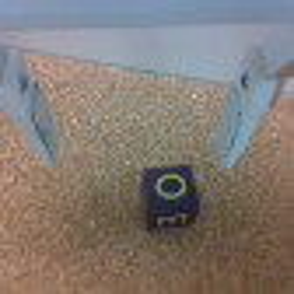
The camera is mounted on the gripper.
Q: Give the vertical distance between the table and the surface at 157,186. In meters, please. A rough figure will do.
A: 0.03 meters
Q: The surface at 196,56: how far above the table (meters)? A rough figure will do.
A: 0.02 meters
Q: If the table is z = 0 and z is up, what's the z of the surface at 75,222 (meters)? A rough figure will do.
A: 0.00 meters
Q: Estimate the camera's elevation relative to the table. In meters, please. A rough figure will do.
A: 0.26 meters
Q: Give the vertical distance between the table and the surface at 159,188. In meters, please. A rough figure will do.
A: 0.03 meters
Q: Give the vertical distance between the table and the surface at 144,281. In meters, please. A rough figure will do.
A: 0.00 meters
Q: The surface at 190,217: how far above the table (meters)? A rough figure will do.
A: 0.02 meters
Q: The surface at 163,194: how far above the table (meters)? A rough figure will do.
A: 0.03 meters
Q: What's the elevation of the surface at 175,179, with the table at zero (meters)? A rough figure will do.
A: 0.03 meters
